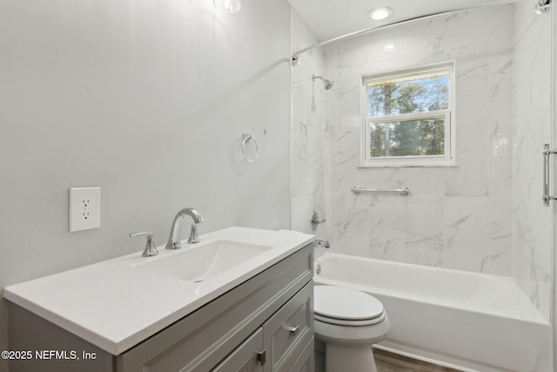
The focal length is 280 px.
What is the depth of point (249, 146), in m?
1.595
